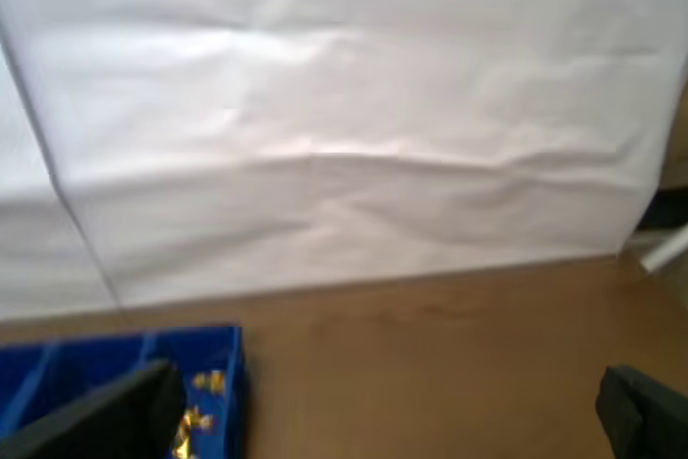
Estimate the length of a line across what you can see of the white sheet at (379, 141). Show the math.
True span ≈ 79.7 cm
Opposite edges: (48, 141), (664, 141)
Apparent span = 664 − 48 = 616 px
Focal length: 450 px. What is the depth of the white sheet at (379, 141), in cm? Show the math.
Distance from the camera = focal length × true span ÷ apparent span = 450 × 79.7 ÷ 616 = 58.2 cm
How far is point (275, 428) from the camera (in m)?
0.499
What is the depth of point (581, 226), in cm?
72.3
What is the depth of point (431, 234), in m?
0.666
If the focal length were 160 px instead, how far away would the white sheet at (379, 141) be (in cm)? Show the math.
Distance from the camera = focal length × true span ÷ apparent span = 160 × 79.7 ÷ 616 = 20.7 cm
